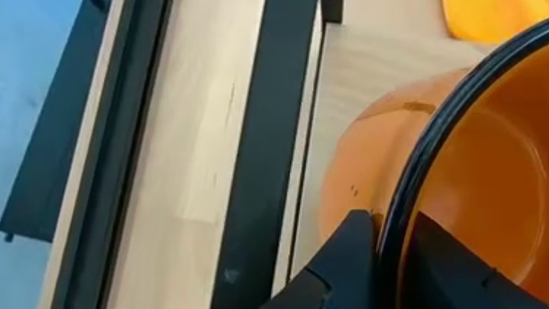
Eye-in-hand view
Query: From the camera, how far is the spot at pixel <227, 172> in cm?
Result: about 27.2 cm
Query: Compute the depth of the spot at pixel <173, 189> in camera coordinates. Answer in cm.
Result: about 27.4 cm
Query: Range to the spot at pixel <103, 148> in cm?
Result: about 27.0 cm
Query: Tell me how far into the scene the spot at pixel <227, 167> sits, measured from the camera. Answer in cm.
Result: about 27.3 cm
